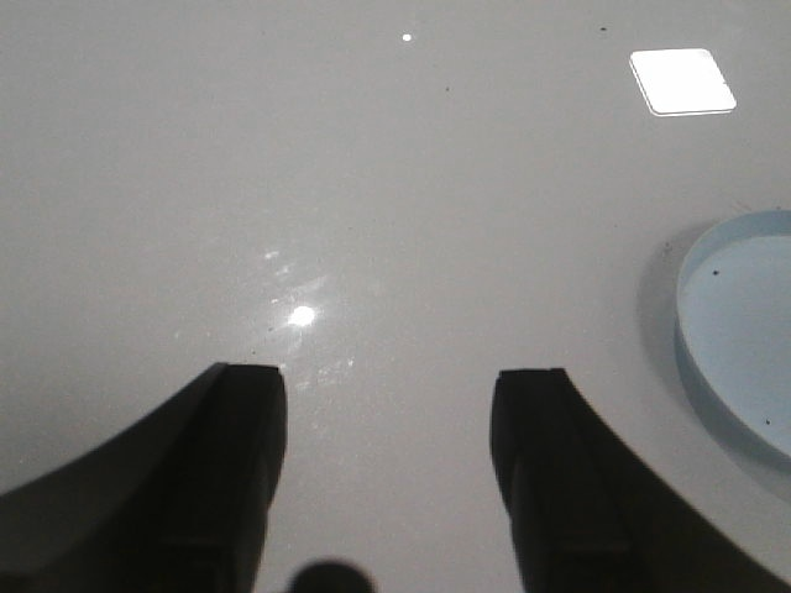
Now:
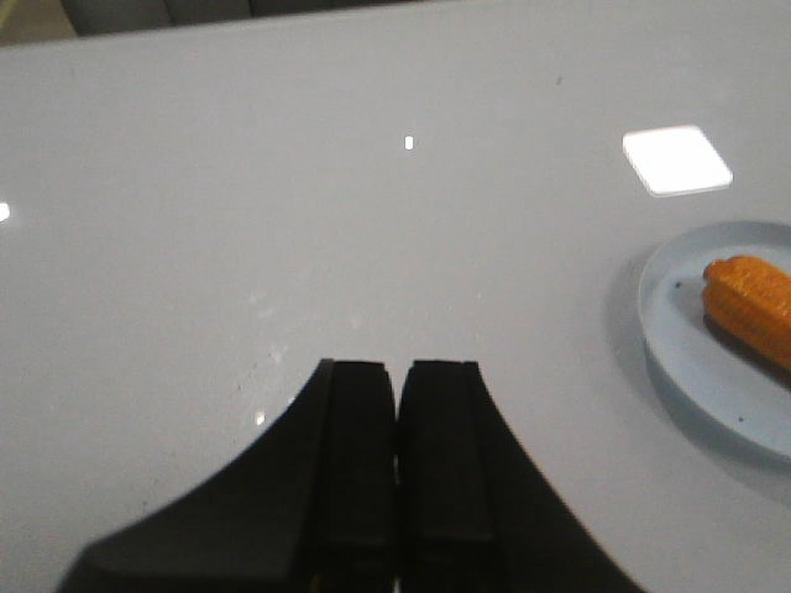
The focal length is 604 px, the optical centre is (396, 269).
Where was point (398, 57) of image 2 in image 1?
out of view
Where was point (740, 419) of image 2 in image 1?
[766, 421]
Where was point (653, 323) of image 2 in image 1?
[685, 311]
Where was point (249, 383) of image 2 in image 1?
[265, 348]
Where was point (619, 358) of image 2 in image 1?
[648, 348]
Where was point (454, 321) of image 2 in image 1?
[480, 294]
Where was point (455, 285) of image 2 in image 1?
[483, 254]
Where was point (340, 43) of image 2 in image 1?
out of view
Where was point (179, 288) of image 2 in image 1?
[188, 234]
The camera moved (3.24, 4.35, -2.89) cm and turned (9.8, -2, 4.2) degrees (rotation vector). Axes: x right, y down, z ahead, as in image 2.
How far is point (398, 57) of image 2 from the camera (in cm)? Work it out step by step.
Same point in image 1: out of view, so can't triangulate
Depth ≈ 64.7 cm
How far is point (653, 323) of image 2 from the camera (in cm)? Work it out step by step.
Same point in image 1: (685, 311)
Lens distortion: small
Corrected for the turn = (685, 311) rotated by (-9.8, 2, -4.2) degrees = (725, 395)
Disparity in x = 725 - 653 = 72 px
Pixels from centre = 725 - 396 = 329 px
Depth = (focal length * move right - pixels from centre * move ahead) / disparity = (604 * 3.24 - 329 * (-2.89)) / 72 = (1956.96 - (-950.81)) / 72 = 2907.77 / 72 = 40.4 cm
